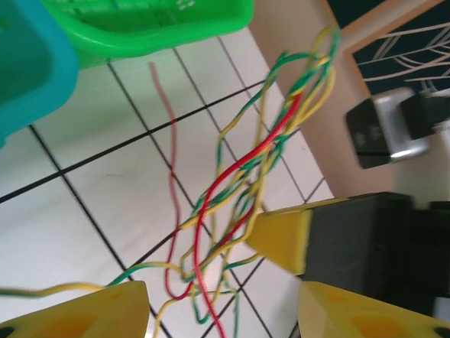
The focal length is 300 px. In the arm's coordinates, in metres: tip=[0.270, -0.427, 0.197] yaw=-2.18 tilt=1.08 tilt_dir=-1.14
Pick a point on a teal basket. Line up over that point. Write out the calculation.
Teal basket: at (27, 68)
Where the gripper would land: (49, 304)
Error right in the image ~ -0.061 m
Error up in the image ~ 0.120 m
Image right, in the arm's axes = (cos(yaw), sin(yaw)) = (cos(-2.18), sin(-2.18)) = (-0.572, -0.820)
Image up, in the arm's axes = (-sin(yaw), cos(yaw)) = (0.820, -0.572)
Move = error right * image right + error up * image up = -0.061 * (-0.572, -0.820) + 0.120 * (0.820, -0.572) = (0.133, -0.019) m
New position = tip + move = (0.270, -0.427) + (0.133, -0.019) = (0.403, -0.446) m
Distance to move = sqrt(0.133**2 + (-0.019)**2) = 0.134 m
Lined up before moving (within 0.02 m)? 0.134 >= 0.02, so no
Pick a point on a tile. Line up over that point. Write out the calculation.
Tile: at (96, 120)
Where the gripper would land: (49, 304)
Error right in the image ~ 0.006 m
Error up in the image ~ 0.159 m
Image right, in the arm's axes = (cos(yaw), sin(yaw)) = (cos(-2.18), sin(-2.18)) = (-0.572, -0.820)
Image up, in the arm's axes = (-sin(yaw), cos(yaw)) = (0.820, -0.572)
Move = error right * image right + error up * image up = 0.006 * (-0.572, -0.820) + 0.159 * (0.820, -0.572) = (0.127, -0.096) m
New position = tip + move = (0.270, -0.427) + (0.127, -0.096) = (0.397, -0.523) m
Distance to move = sqrt(0.127**2 + (-0.096)**2) = 0.159 m
Lined up before moving (within 0.02 m)? 0.159 >= 0.02, so no
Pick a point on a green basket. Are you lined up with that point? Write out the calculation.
Green basket: at (125, 26)
Where the gripper would land: (49, 304)
Error right in the image ~ 0.015 m
Error up in the image ~ 0.280 m
Image right, in the arm's axes = (cos(yaw), sin(yaw)) = (cos(-2.18), sin(-2.18)) = (-0.572, -0.820)
Image up, in the arm's axes = (-sin(yaw), cos(yaw)) = (0.820, -0.572)
Move = error right * image right + error up * image up = 0.015 * (-0.572, -0.820) + 0.280 * (0.820, -0.572) = (0.221, -0.172) m
New position = tip + move = (0.270, -0.427) + (0.221, -0.172) = (0.491, -0.599) m
Distance to move = sqrt(0.221**2 + (-0.172)**2) = 0.280 m
Lined up (within 0.02 m)? 0.280 >= 0.02, so no
